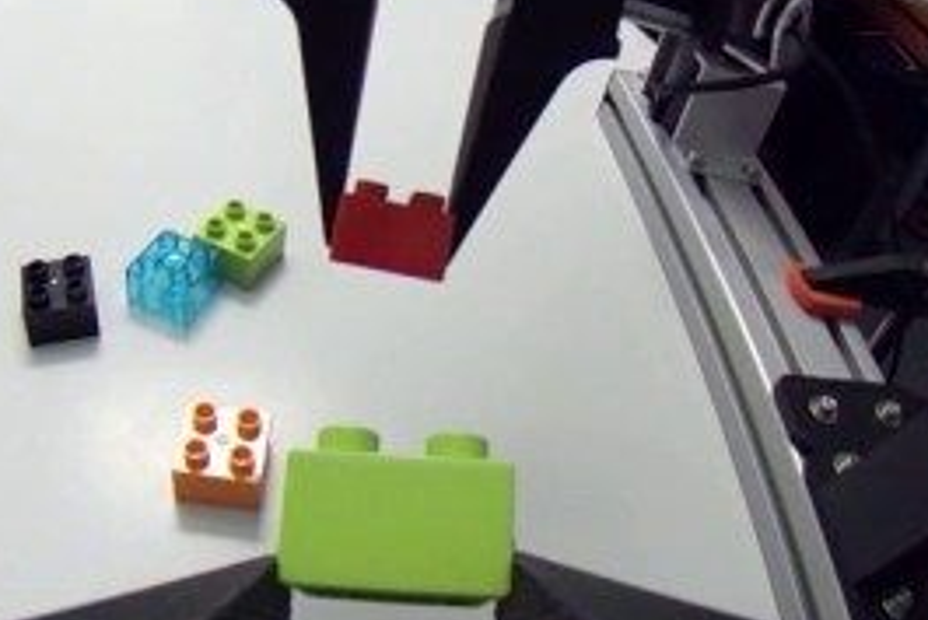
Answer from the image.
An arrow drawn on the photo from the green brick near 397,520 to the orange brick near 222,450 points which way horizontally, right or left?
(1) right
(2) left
(2) left
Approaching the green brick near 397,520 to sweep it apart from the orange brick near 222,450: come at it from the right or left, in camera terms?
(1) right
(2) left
(2) left
